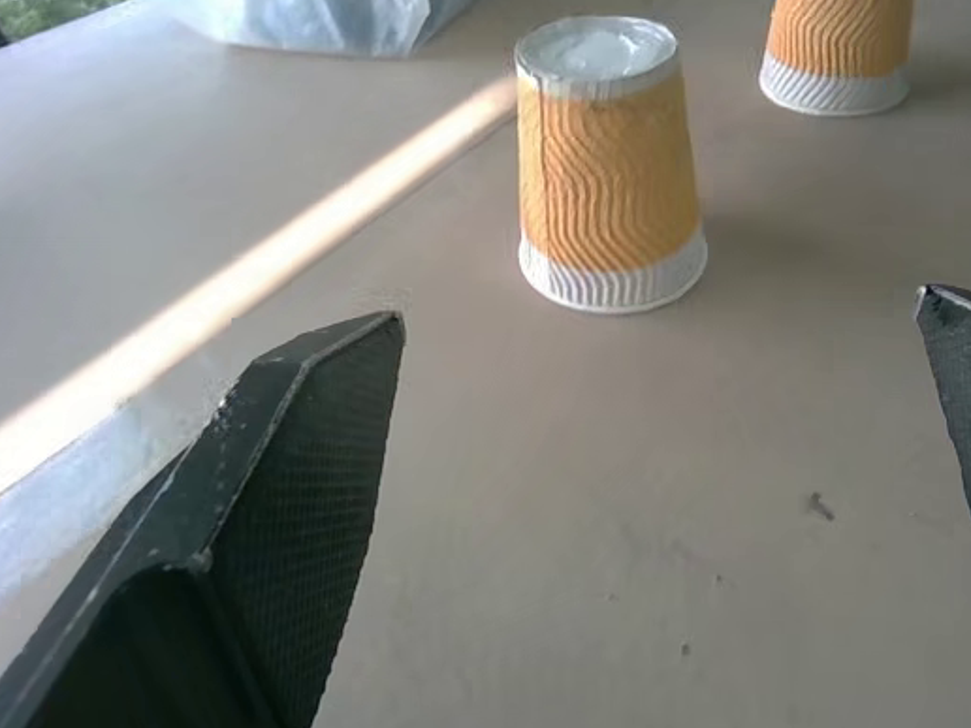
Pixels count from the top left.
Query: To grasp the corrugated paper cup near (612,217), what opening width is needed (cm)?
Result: 6 centimeters.
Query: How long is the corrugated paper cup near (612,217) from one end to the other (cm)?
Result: 10 centimeters.
